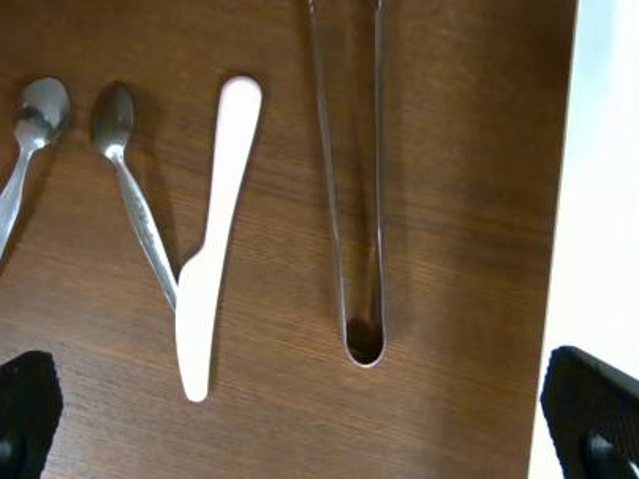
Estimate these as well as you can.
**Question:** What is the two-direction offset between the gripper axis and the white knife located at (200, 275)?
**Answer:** It's 5.6cm left and 8.9cm down in the gripper's frame.

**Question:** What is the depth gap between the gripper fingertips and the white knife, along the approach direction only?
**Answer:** 15.9cm ahead.

